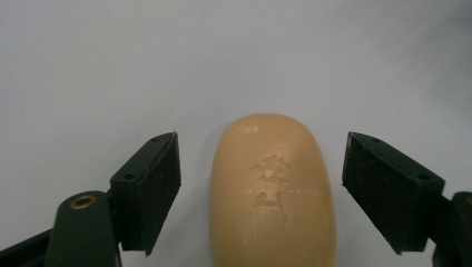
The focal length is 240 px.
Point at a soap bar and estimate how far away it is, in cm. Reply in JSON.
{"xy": [273, 224], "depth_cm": 9.7}
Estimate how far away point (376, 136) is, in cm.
14.6
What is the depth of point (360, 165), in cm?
8.9
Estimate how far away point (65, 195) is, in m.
0.129
